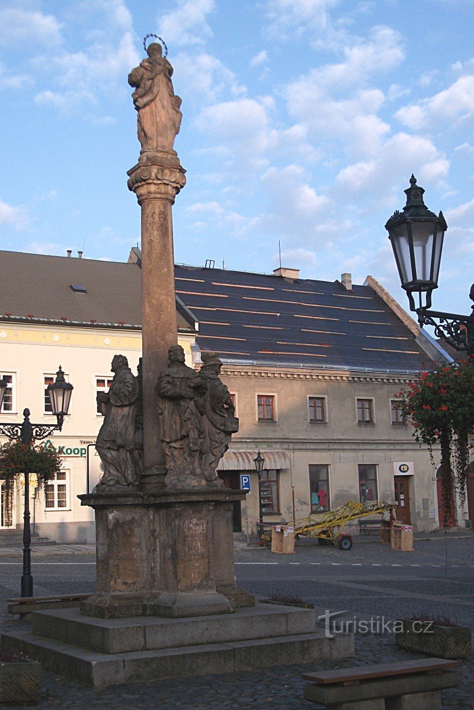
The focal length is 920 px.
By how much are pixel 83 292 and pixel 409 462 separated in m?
16.4

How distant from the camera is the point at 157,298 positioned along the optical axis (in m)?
10.6

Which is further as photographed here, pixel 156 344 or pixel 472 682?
pixel 156 344

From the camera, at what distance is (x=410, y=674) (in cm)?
696

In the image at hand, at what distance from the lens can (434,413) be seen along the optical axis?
11648mm

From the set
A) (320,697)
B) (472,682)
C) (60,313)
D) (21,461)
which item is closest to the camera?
(320,697)

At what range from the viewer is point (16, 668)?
25.2 ft

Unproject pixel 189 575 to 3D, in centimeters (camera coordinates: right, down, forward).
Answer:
(-49, 229, 956)

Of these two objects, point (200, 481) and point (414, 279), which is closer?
point (414, 279)

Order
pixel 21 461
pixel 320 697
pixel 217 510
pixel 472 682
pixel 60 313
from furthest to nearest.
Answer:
pixel 60 313, pixel 21 461, pixel 217 510, pixel 472 682, pixel 320 697

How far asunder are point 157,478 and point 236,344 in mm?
29592

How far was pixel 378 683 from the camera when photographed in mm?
6660

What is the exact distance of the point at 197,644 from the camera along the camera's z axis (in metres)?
8.89

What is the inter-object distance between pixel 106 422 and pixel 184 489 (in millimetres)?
1345

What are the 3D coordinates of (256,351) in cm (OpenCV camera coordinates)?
(85, -14, 3953)

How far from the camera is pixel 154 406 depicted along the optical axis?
10352 millimetres

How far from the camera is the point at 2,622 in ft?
42.2

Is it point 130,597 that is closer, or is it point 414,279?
point 414,279

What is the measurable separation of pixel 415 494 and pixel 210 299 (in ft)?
42.0

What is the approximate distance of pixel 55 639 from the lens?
31.8 ft

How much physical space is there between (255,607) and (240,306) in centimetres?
3285

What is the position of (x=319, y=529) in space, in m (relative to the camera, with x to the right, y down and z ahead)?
(2.89, 6.10, 32.22)

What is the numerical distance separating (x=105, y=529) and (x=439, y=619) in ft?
12.7
